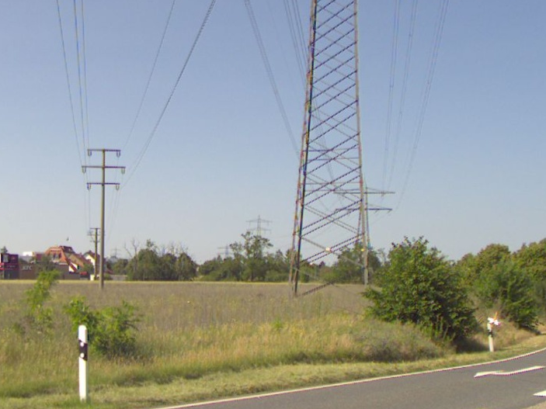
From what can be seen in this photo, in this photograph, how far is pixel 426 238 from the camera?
104 feet

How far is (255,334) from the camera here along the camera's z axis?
2270 cm

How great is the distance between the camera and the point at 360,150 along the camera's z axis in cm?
6651

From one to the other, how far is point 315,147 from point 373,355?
4572cm

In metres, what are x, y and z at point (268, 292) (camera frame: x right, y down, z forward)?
(-0.31, 4.88, 45.06)

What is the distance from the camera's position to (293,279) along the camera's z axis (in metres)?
68.5

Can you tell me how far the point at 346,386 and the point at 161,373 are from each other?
11.1 ft

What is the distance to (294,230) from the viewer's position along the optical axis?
2601 inches

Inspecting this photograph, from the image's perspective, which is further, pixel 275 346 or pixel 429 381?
pixel 275 346

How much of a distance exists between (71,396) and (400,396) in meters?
5.36

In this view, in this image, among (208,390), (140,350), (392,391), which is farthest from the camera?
(140,350)

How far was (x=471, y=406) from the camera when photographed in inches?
470

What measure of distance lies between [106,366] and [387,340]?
38.6 feet

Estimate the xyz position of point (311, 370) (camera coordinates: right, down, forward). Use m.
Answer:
(0.80, 3.39, 16.62)

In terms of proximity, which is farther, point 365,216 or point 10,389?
point 365,216

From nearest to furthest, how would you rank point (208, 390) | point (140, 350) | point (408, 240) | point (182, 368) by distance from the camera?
point (208, 390) → point (182, 368) → point (140, 350) → point (408, 240)

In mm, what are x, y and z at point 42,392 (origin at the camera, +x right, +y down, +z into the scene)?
(-3704, 2909, 11913)

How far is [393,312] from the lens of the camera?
30.7 meters

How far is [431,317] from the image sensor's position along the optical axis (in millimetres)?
29965

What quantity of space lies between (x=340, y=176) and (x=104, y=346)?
5099 cm

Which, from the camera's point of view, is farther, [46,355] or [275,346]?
[275,346]

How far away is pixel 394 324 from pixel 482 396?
1542 cm

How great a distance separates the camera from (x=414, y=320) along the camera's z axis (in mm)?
30298
